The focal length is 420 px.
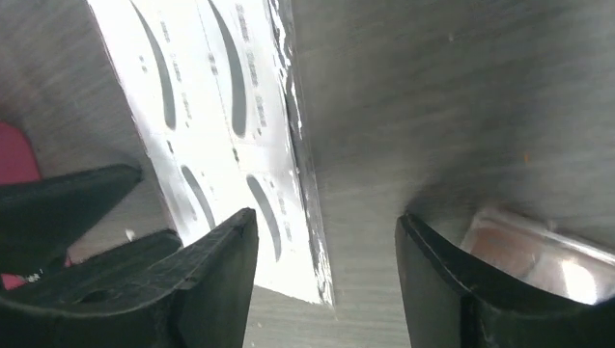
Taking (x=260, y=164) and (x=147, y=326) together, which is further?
(x=260, y=164)

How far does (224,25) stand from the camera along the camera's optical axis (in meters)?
0.142

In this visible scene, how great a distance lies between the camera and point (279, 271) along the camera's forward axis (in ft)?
0.654

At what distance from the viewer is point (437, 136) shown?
0.411ft

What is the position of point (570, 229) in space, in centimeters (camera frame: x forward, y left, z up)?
(12.0, -7.9, -1.7)

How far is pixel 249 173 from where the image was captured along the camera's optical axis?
17.4cm

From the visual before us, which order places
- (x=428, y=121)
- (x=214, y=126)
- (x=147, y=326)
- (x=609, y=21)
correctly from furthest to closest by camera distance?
(x=214, y=126), (x=428, y=121), (x=609, y=21), (x=147, y=326)

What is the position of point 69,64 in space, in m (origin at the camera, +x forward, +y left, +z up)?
(0.194, 0.107, 0.050)

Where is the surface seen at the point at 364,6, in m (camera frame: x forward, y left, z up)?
(0.116, -0.016, 0.047)

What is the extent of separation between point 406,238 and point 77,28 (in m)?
0.158

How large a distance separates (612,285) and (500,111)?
0.067m

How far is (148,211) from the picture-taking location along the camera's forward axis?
0.744ft

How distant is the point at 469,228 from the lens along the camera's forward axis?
0.137m

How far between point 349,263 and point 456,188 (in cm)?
6.1

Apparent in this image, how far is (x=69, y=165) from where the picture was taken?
241mm

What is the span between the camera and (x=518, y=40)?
101 mm

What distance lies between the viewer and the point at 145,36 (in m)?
0.162

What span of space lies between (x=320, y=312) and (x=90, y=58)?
15.5 cm

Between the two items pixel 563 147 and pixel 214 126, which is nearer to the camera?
pixel 563 147

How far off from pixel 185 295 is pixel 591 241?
0.114 metres

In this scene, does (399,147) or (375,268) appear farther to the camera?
(375,268)

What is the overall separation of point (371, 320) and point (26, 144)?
0.215 m

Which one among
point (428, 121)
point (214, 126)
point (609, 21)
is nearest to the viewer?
point (609, 21)
